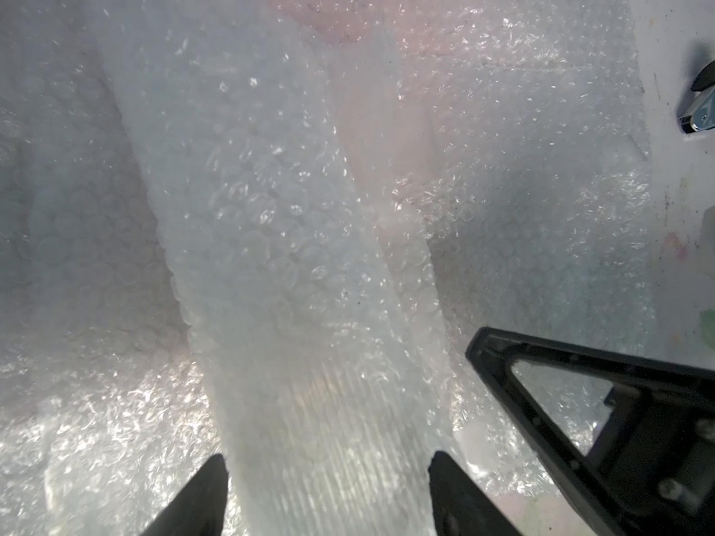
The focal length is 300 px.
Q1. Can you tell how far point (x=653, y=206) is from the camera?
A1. around 0.251 meters

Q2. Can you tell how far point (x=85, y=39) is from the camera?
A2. around 0.131 meters

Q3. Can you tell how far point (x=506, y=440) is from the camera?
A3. around 0.205 meters

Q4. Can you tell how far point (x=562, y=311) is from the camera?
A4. around 0.221 meters

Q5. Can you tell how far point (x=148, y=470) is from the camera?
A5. around 0.136 meters

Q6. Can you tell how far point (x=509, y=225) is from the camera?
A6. around 0.206 meters

